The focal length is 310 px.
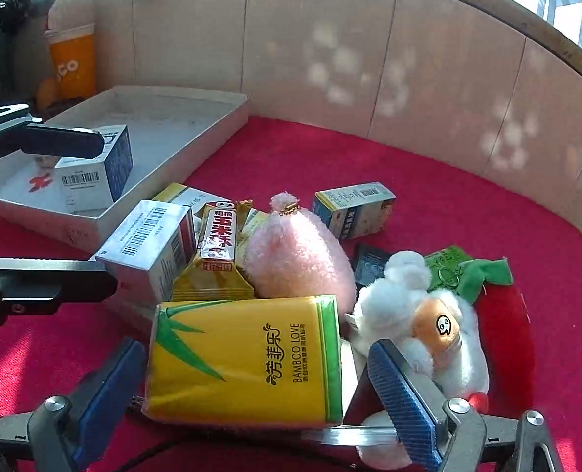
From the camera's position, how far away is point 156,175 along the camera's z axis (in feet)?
0.752

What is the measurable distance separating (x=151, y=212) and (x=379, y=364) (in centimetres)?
13.3

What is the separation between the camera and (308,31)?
1.158 ft

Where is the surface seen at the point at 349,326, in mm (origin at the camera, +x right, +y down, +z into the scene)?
(30, 44, 145)

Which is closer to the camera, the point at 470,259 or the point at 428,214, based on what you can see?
the point at 470,259

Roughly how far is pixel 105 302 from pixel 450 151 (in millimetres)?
472

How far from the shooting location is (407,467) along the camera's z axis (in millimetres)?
119

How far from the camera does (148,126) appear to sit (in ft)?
1.250

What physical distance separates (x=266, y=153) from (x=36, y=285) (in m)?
0.301

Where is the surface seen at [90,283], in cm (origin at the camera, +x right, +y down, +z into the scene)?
(-7.9, 1.8, 10.1)

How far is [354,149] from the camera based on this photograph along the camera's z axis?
0.395m

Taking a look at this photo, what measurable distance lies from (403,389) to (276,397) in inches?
1.74

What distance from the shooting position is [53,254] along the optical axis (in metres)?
0.193

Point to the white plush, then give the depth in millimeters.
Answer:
(418, 326), 124 millimeters

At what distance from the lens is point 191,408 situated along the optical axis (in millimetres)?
93

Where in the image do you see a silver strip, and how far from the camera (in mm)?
(348,435), 107 mm

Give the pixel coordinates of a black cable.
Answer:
(139, 458)

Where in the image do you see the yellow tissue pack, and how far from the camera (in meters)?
[245,360], 0.104 meters

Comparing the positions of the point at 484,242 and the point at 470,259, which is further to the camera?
the point at 484,242

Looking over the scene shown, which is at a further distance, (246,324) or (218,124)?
(218,124)

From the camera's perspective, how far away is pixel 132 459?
103 mm
